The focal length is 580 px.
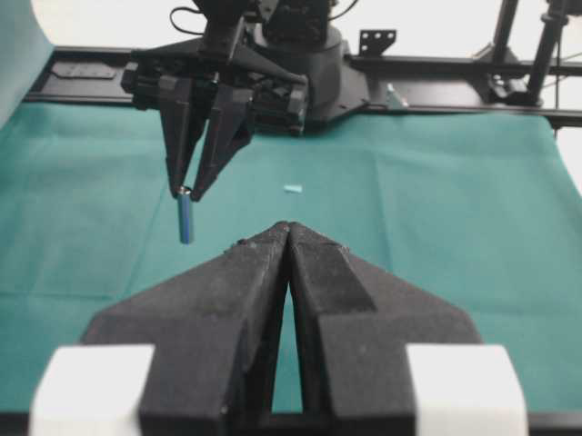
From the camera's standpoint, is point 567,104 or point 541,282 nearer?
point 541,282

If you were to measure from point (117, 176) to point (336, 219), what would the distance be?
9.29 inches

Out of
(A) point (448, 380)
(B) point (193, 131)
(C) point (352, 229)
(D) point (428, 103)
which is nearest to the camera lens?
(A) point (448, 380)

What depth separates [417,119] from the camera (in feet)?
2.41

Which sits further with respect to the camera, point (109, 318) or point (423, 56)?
point (423, 56)

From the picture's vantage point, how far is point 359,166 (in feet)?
2.12

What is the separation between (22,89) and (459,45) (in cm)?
63.7

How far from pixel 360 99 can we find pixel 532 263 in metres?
0.32

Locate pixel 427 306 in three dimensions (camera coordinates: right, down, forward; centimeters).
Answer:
(1.7, 1.0, 6.5)

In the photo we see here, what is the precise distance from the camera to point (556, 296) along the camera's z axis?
0.50 metres

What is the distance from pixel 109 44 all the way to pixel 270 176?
434 millimetres

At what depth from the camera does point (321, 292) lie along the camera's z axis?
0.07 meters

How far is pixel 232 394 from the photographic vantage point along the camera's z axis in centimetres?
5.6

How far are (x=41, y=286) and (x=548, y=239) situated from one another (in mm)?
465

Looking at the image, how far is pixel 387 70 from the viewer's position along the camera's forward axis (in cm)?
85.4

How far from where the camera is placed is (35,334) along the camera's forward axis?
0.44 metres

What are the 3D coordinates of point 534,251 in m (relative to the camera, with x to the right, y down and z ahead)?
(0.238, 0.034, 0.541)

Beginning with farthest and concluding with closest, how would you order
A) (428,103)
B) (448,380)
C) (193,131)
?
(428,103), (193,131), (448,380)

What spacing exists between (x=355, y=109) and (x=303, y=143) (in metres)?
0.10

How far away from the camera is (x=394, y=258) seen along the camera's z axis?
522 mm

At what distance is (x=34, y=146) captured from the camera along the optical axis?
2.116ft

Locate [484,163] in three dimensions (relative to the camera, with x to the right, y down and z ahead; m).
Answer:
(0.231, -0.058, 0.656)

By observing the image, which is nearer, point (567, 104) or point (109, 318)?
point (109, 318)
